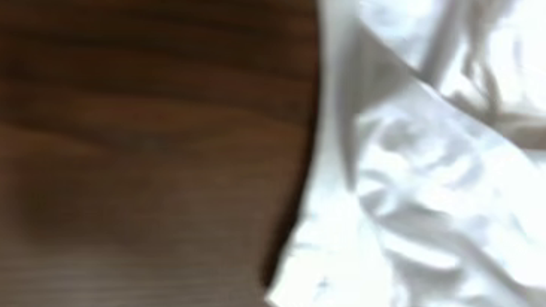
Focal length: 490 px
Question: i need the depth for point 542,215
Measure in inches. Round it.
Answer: Approx. 7 inches

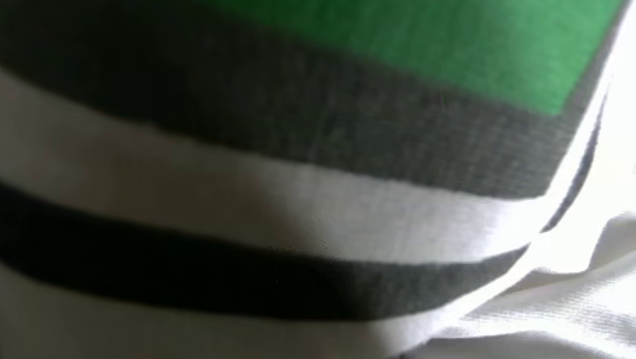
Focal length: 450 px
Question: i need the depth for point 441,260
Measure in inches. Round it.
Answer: Approx. 3 inches

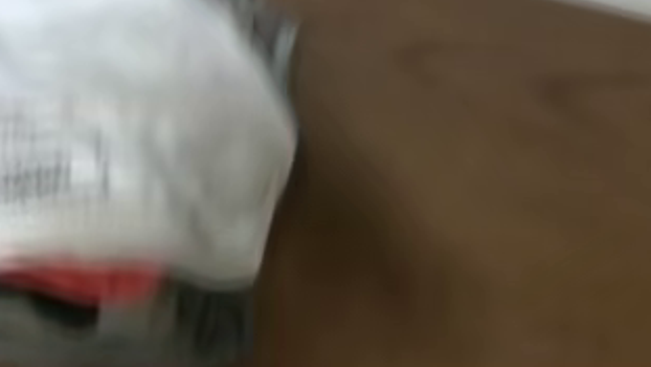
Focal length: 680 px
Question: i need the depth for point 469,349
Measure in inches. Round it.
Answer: Approx. 15 inches

